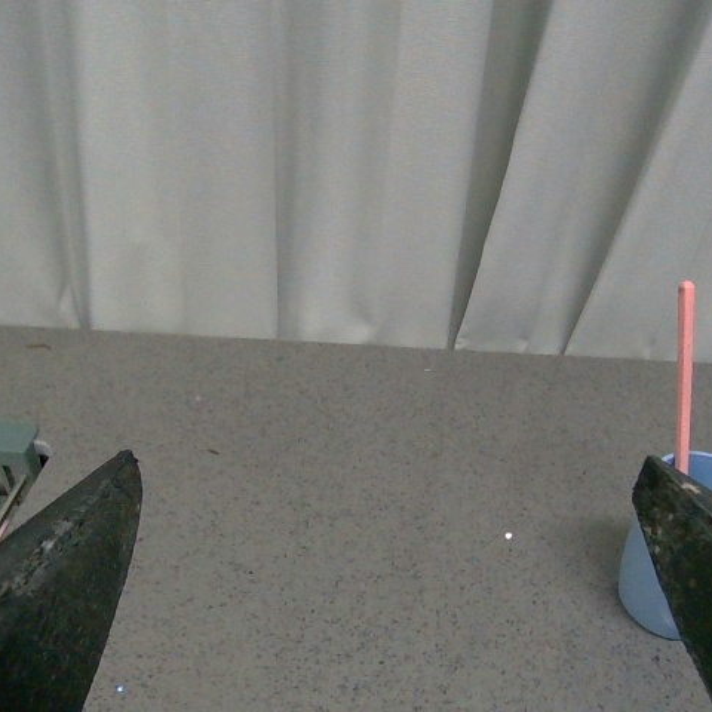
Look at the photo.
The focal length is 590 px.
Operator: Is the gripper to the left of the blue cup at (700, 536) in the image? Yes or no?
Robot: yes
